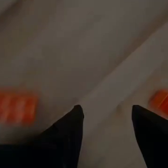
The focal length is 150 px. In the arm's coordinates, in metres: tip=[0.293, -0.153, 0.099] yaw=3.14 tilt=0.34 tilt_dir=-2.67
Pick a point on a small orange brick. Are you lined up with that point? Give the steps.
Small orange brick: pixel (164, 99)
Where the gripper would land: (79, 85)
Error right in the image ~ 0.122 m
Error up in the image ~ -0.025 m
Image right, in the arm's axes = (cos(yaw), sin(yaw)) = (cos(3.14), sin(3.14)) = (-1.000, 0.002)
Image up, in the arm's axes = (-sin(yaw), cos(yaw)) = (-0.002, -1.000)
Move = error right * image right + error up * image up = 0.122 * (-1.000, 0.002) + (-0.025) * (-0.002, -1.000) = (-0.122, 0.025) m
Target = tip + move = (0.293, -0.153) + (-0.122, 0.025) = (0.171, -0.128) m
Length of the move = sqrt((-0.122)**2 + 0.025**2) = 0.125 m
Lined up (within 0.02 m)? 0.125 >= 0.02, so no
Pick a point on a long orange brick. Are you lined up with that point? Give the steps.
Long orange brick: pixel (3, 106)
Where the gripper would land: (79, 85)
Error right in the image ~ -0.091 m
Error up in the image ~ -0.016 m
Image right, in the arm's axes = (cos(yaw), sin(yaw)) = (cos(3.14), sin(3.14)) = (-1.000, 0.002)
Image up, in the arm's axes = (-sin(yaw), cos(yaw)) = (-0.002, -1.000)
Move = error right * image right + error up * image up = -0.091 * (-1.000, 0.002) + (-0.016) * (-0.002, -1.000) = (0.091, 0.016) m
Target = tip + move = (0.293, -0.153) + (0.091, 0.016) = (0.384, -0.137) m
Length of the move = sqrt(0.091**2 + 0.016**2) = 0.092 m
Lined up (within 0.02 m)? 0.092 >= 0.02, so no
